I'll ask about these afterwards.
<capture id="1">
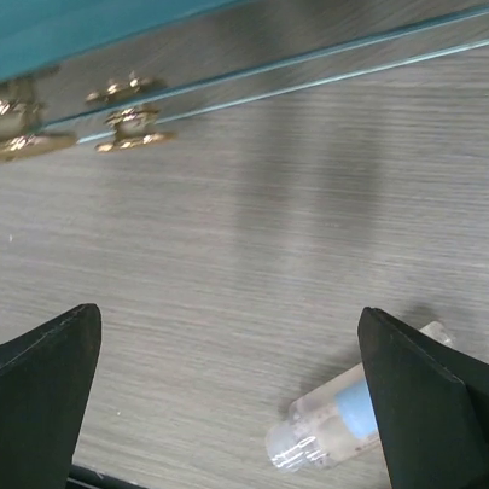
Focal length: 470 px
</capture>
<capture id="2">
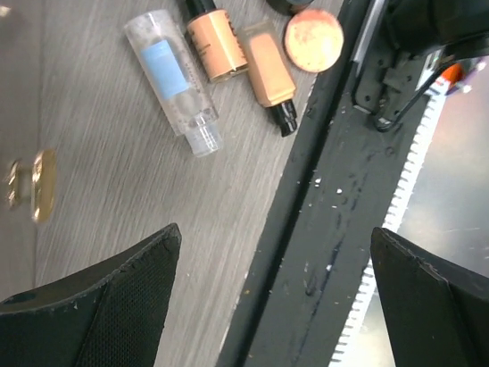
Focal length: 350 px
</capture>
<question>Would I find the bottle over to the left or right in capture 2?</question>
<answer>Left.</answer>
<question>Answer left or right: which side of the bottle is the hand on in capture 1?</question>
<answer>Left.</answer>
